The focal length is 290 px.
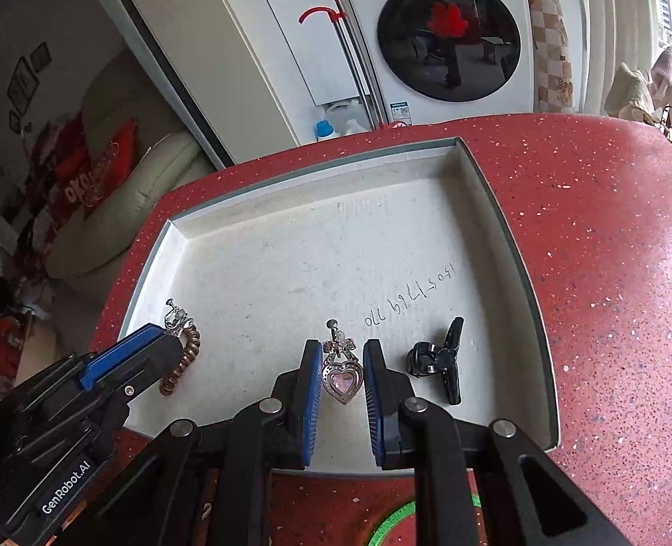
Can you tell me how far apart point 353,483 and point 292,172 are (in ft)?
0.720

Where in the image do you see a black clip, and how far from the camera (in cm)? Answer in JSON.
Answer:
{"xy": [439, 361], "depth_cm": 12.5}

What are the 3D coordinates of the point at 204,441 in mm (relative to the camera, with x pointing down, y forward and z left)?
(47, 66, 37)

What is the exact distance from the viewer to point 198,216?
0.264 metres

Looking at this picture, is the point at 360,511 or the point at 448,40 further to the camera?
the point at 448,40

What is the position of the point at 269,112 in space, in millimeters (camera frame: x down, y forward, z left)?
(-473, 761, 197)

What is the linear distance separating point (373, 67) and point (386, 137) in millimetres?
774

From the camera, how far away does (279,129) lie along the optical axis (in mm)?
812

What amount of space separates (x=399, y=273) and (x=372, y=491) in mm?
128

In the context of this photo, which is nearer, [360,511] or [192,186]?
[360,511]

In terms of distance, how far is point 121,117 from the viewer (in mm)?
966

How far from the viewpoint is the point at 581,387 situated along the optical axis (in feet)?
0.343

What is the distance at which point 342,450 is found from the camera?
5.17 inches

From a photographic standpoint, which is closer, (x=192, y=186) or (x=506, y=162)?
(x=506, y=162)

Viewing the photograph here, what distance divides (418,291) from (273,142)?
2.777ft

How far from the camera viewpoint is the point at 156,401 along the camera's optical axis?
0.186 meters

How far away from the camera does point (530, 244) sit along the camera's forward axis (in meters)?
0.161

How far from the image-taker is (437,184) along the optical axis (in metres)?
0.211
